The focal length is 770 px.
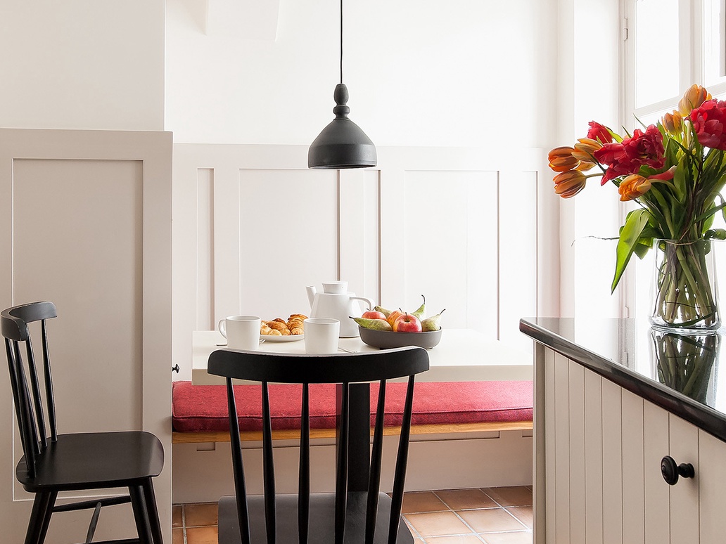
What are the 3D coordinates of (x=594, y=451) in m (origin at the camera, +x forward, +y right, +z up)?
(1.43, 0.43, -0.33)

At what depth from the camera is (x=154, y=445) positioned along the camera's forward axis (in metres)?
2.37

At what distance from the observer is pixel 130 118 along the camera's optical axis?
111 inches

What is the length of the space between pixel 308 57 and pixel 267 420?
237cm

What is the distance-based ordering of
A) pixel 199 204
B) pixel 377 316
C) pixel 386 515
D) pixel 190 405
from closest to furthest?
1. pixel 386 515
2. pixel 377 316
3. pixel 190 405
4. pixel 199 204

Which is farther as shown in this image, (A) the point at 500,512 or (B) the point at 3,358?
(A) the point at 500,512

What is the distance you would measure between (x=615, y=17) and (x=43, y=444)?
117 inches

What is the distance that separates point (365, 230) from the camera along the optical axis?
3.61m

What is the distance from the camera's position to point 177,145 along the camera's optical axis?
11.2ft

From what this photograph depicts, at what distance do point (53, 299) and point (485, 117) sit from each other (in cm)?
212

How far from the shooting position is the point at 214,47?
345cm

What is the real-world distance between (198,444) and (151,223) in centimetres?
104

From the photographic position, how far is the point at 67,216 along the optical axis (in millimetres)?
2683

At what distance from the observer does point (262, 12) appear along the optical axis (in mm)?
3412

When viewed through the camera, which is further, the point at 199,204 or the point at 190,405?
the point at 199,204

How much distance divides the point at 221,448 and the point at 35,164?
1.36m

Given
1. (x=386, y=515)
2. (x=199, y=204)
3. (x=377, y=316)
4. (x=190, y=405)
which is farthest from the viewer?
(x=199, y=204)

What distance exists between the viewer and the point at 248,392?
3.10 meters

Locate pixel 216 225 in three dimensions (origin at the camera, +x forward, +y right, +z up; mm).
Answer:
(3484, -662, 213)

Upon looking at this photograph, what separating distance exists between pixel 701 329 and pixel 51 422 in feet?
6.14

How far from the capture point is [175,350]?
3453 millimetres

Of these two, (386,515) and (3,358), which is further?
(3,358)

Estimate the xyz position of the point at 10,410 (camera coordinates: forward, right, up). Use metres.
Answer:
(2.65, -1.19, -0.47)
